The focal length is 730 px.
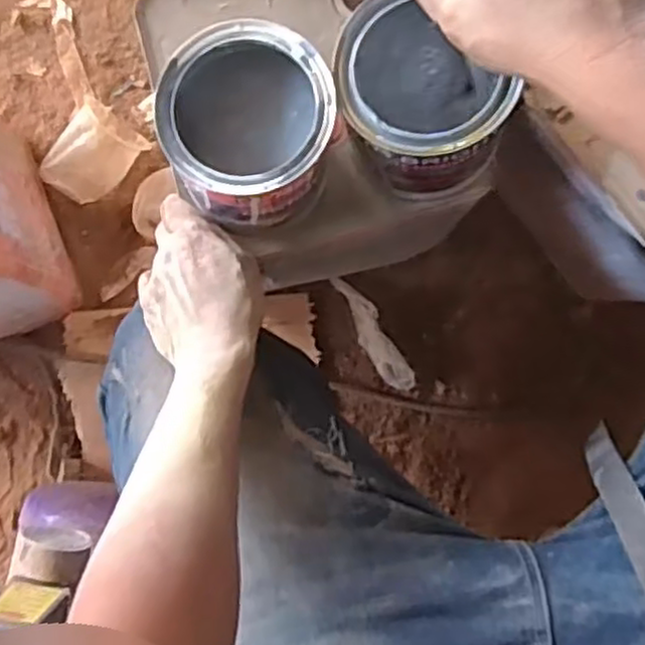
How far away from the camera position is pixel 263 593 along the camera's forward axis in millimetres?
488

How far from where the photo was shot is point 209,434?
420 mm

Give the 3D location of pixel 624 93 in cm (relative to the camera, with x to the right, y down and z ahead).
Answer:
(12.4, -9.8, 32.2)

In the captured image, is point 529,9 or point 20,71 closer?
point 529,9

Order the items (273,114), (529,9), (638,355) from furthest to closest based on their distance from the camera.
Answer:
(638,355)
(273,114)
(529,9)

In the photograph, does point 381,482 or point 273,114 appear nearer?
point 273,114

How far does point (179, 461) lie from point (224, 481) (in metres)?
0.031

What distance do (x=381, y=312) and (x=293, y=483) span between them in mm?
336

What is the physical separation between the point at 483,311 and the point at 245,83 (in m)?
0.447

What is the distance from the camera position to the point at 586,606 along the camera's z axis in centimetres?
48.1

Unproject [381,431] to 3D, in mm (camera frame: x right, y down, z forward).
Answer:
(56, 113, 807)

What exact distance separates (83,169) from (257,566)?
0.483m

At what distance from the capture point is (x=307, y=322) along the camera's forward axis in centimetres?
80.9

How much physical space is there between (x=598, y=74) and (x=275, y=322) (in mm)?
514

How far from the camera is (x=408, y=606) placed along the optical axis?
0.482m

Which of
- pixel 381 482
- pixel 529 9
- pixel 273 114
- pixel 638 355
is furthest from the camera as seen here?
pixel 638 355

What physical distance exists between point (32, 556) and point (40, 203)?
0.398m

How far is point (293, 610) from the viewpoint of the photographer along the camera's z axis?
483 millimetres

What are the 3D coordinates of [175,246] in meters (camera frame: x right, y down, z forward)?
(-0.109, -0.056, 0.517)

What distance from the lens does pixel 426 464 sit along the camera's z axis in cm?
80.9

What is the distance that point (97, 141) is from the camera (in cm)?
75.7

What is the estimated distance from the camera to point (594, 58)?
12.78 inches

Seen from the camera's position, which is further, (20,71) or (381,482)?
(20,71)
